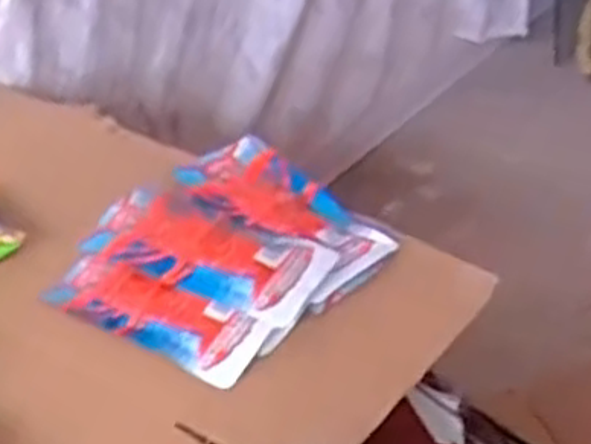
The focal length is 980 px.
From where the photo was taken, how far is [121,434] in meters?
0.667

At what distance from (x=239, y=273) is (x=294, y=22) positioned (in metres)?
0.813

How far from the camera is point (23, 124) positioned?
1.000m

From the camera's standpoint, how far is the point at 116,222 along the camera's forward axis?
82.2 centimetres

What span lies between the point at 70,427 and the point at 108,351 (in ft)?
0.264

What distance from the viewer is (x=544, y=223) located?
179.4 centimetres

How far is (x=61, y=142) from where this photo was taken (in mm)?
1006

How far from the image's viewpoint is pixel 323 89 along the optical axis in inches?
65.20

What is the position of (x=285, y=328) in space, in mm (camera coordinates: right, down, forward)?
(-8, 80, 730)

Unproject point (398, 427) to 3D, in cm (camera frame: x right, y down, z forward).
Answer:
(9.0, 18.1, 85.3)

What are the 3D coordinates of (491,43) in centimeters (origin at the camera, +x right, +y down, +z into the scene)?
(37.0, -33.4, 193.0)

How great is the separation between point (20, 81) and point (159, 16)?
0.791 feet

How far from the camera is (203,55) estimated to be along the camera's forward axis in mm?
1396

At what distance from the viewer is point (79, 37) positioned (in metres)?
1.172

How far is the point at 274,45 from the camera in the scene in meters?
1.474

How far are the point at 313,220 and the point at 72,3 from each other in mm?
486
